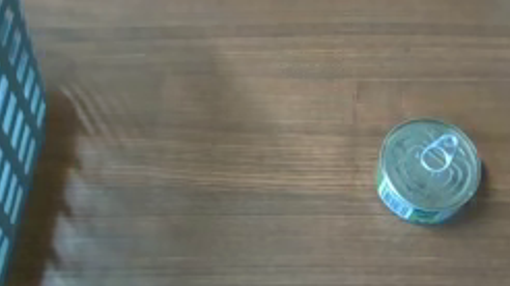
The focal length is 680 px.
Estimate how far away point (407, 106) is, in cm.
56.1
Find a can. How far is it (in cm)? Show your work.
Pixel: (428, 177)
Endpoints: (429, 119), (429, 222)
Span in pixels = 222 - 119 = 103 px
Real span ~ 7.8 cm
Distance from the camera = focal length * real span / span in pixels = 680 * 7.8 / 103 = 51.5 cm
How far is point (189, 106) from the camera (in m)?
0.556
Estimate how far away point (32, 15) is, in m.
0.599
